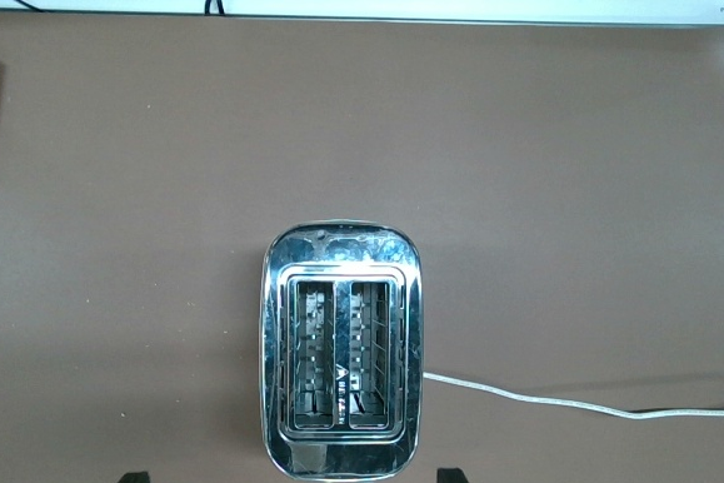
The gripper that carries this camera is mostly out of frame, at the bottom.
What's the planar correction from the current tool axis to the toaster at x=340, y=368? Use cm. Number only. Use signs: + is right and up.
(+3, -4)
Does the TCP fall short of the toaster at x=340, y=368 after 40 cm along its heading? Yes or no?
No.
